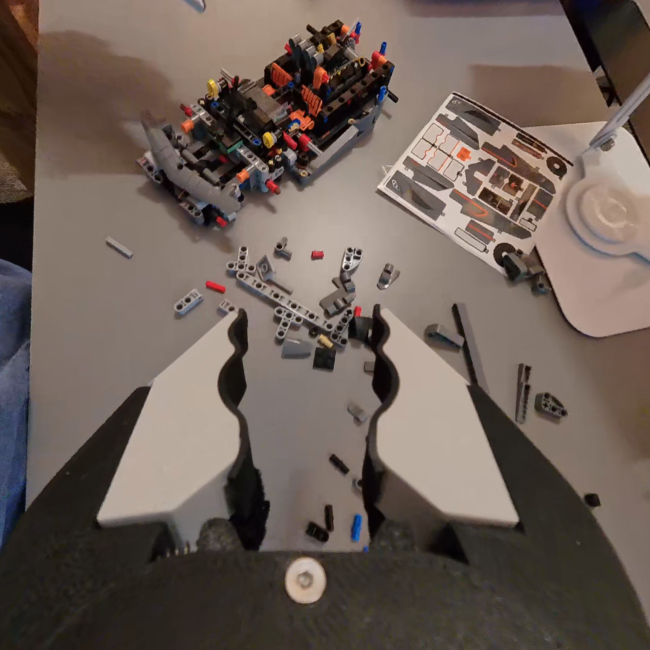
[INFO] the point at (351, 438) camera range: 25.4 cm.
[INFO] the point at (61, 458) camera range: 21.6 cm.
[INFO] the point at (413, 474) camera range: 6.8 cm.
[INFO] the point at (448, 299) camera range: 30.5 cm.
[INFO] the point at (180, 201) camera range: 29.0 cm.
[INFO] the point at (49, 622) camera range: 4.4 cm.
